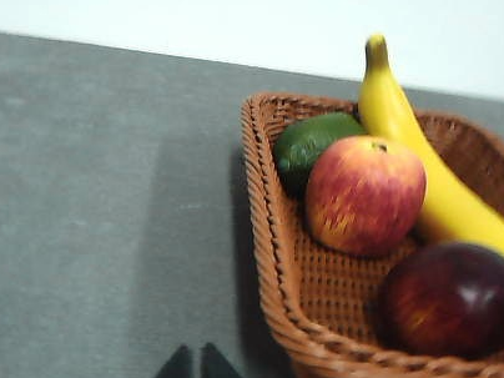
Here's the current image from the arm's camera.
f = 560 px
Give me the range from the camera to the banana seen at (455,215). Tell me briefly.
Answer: The camera sees the banana seen at (455,215) at a depth of 34.8 centimeters.
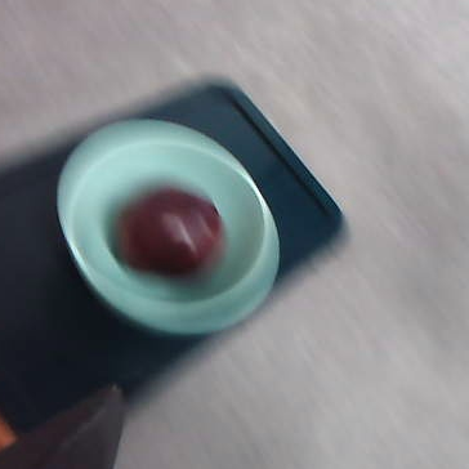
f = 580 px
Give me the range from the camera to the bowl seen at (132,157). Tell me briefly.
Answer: The camera sees the bowl seen at (132,157) at a depth of 36.4 centimeters.
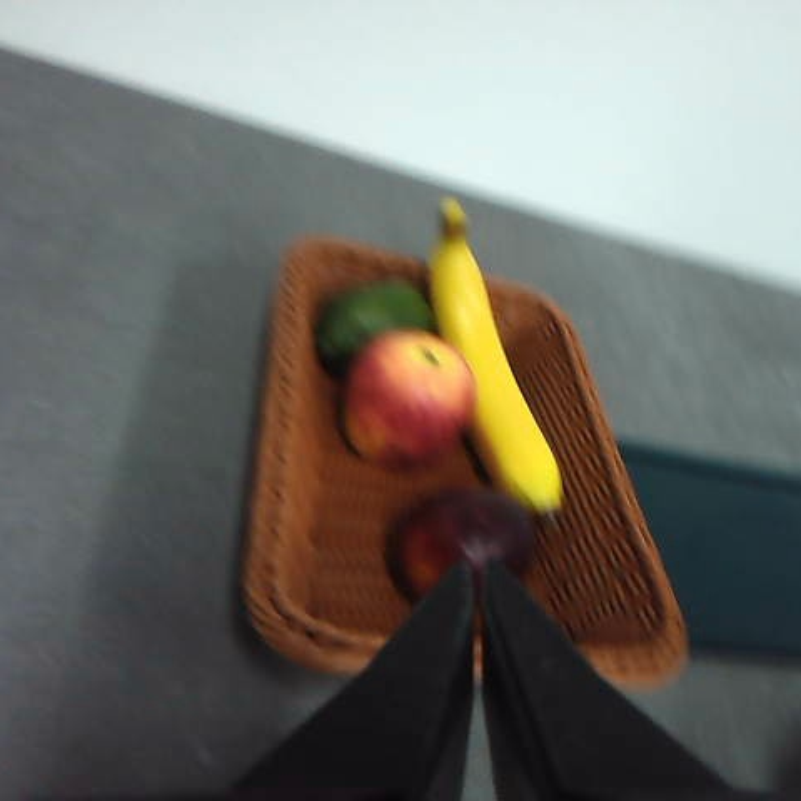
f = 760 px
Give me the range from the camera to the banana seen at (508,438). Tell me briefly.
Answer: The camera sees the banana seen at (508,438) at a depth of 42.1 centimeters.
